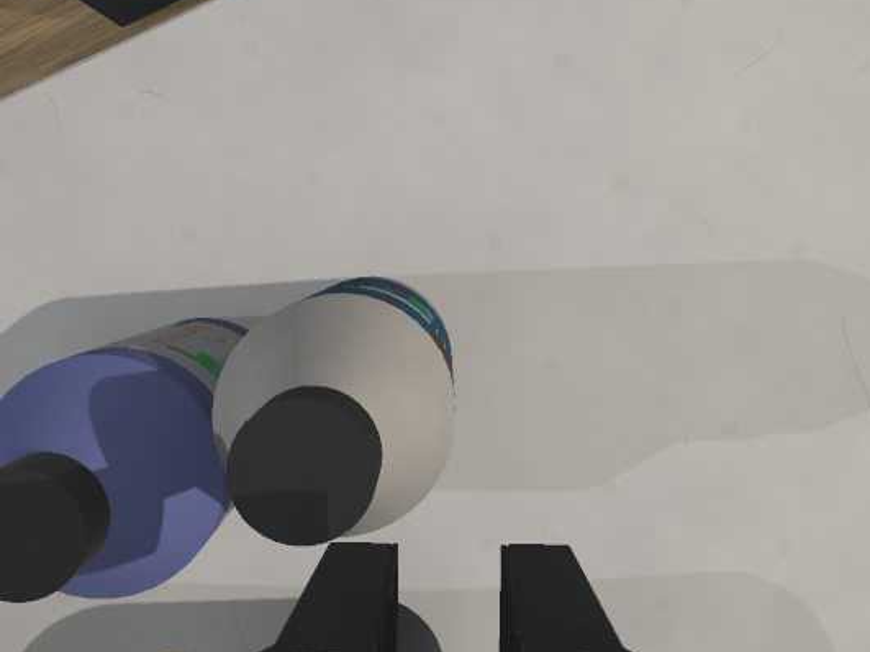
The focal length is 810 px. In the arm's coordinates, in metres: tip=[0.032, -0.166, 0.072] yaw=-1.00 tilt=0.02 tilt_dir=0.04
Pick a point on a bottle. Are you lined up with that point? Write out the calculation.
Bottle: pixel (321, 431)
Spot straight below the gripper: (446, 462)
Error right in the image: about -0.024 m
Error up in the image: about 0.019 m
Image right, in the arm's axes = (cos(yaw), sin(yaw)) = (cos(-1.00), sin(-1.00)) = (0.540, -0.841)
Image up, in the arm's axes = (-sin(yaw), cos(yaw)) = (0.841, 0.540)
Move = error right * image right + error up * image up = -0.024 * (0.540, -0.841) + 0.019 * (0.841, 0.540) = (0.003, 0.030) m
Target = tip + move = (0.032, -0.166) + (0.003, 0.030) = (0.035, -0.136) m
Length of the move = sqrt(0.003^2 + 0.030^2) = 0.030 m
Lined up (within 0.02 m)? 0.030 >= 0.02, so no
